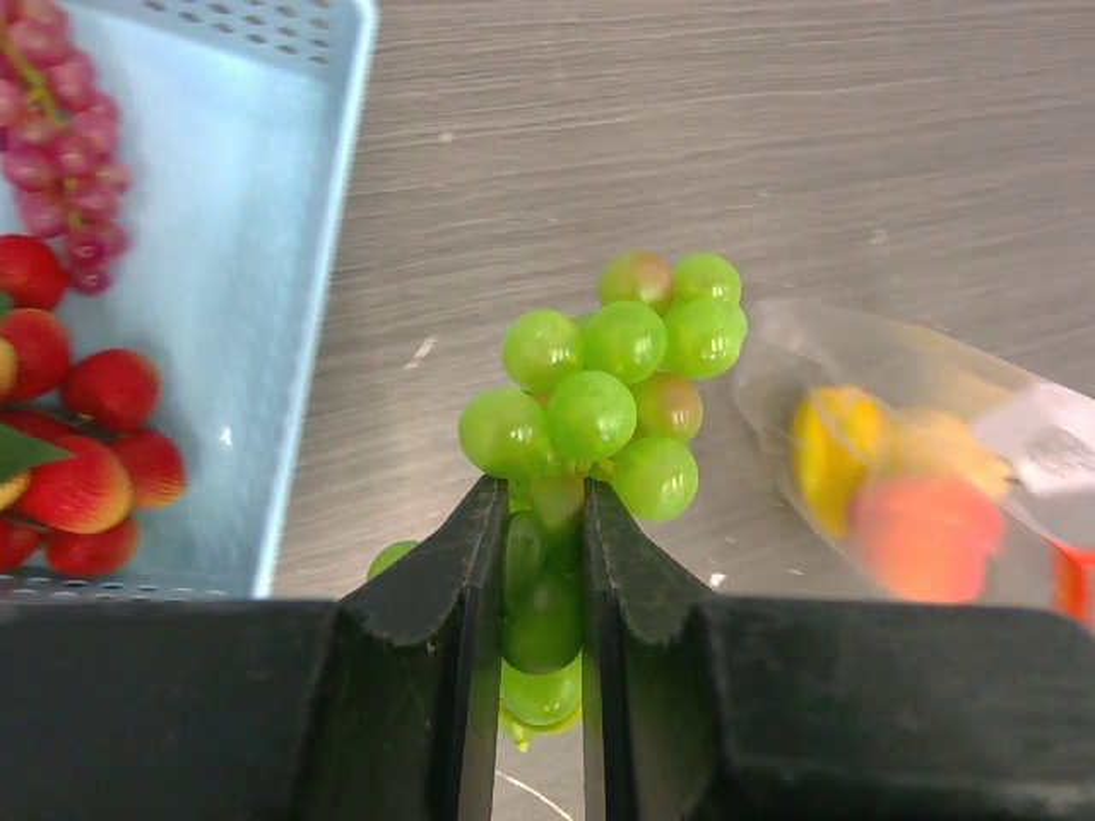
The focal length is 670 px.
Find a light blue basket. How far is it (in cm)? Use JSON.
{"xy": [242, 93], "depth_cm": 34.3}
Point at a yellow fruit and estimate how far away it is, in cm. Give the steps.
Location: (839, 426)
Endpoints: (793, 440), (868, 472)
Size in the image = sqrt((868 - 793)**2 + (472 - 440)**2) = 82 px
True size ~ 4.9 cm
Distance from the camera = focal length * true size / size in the image = 670 * 4.9 / 82 = 40.0 cm
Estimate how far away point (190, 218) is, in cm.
33.5
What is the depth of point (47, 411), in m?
0.29
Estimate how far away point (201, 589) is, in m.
0.33
